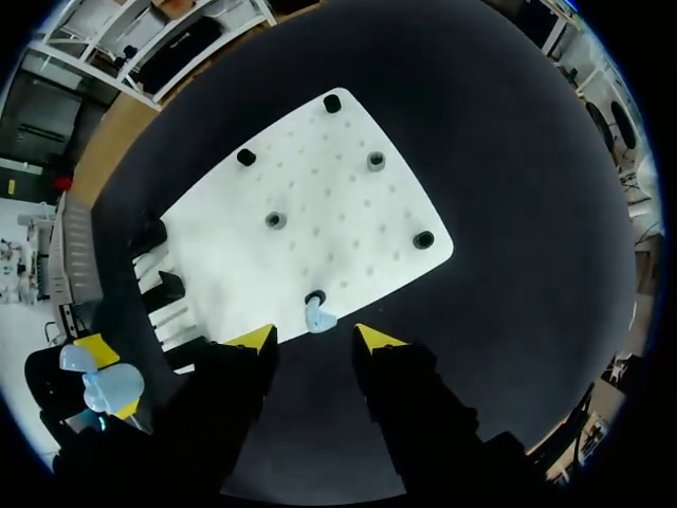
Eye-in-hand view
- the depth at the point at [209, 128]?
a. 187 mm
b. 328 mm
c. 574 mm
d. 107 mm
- a
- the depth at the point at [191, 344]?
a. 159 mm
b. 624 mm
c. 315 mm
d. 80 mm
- a
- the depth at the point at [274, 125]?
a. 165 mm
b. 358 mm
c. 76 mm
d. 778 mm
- a
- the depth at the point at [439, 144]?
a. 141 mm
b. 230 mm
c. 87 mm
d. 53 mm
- a
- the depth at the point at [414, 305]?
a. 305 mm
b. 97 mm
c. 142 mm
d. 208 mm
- c
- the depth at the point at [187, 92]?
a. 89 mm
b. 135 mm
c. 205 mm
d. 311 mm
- c
